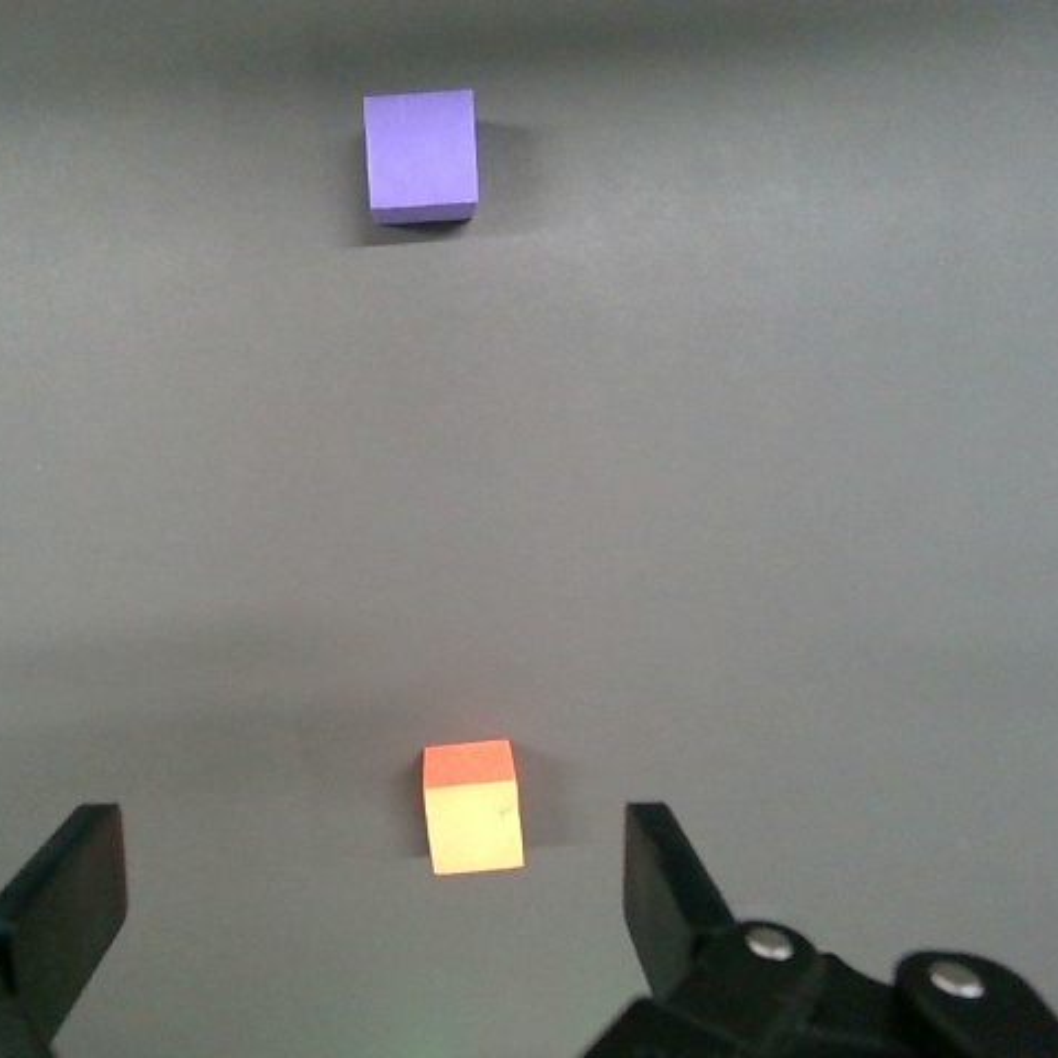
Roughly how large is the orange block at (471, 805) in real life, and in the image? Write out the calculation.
True span ~ 8.3 cm
Opposite edges: (465, 744), (478, 871)
Span in the image = sqrt((478 - 465)**2 + (871 - 744)**2) = 128 px
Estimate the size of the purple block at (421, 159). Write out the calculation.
True span ~ 6.9 cm
Opposite edges: (418, 94), (425, 223)
Span in the image = sqrt((425 - 418)**2 + (223 - 94)**2) = 129 px
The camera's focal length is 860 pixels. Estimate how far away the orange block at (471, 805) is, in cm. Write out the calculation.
Depth = focal length * true span / span in the image = 860 * 8.3 / 128 = 55.8 cm
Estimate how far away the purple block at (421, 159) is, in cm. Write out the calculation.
Depth = focal length * true span / span in the image = 860 * 6.9 / 129 = 46.0 cm
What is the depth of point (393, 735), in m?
0.60
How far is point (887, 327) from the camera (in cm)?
54.3
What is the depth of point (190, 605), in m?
0.59
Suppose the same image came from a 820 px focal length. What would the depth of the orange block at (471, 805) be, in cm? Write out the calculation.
Depth = focal length * true span / span in the image = 820 * 8.3 / 128 = 53.2 cm
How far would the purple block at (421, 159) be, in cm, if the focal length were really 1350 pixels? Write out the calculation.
Depth = focal length * true span / span in the image = 1350 * 6.9 / 129 = 72.2 cm
